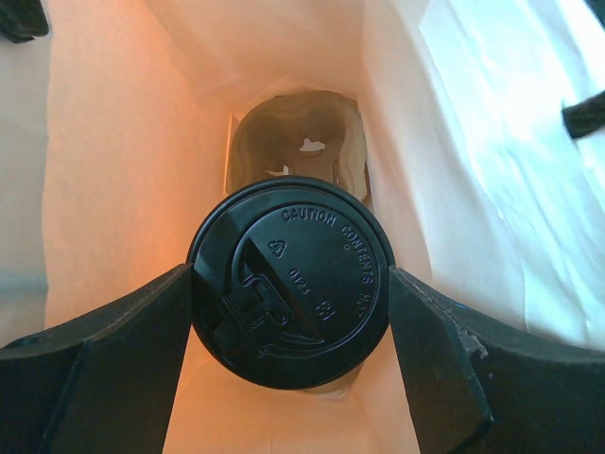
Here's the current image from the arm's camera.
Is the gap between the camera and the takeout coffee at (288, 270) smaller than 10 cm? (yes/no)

no

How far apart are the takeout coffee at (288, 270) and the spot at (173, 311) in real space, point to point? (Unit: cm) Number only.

4.3

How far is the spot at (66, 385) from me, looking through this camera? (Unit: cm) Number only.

6.5

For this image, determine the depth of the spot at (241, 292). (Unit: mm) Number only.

138

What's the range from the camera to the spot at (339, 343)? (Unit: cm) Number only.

14.2

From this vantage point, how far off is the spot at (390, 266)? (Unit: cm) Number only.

14.2

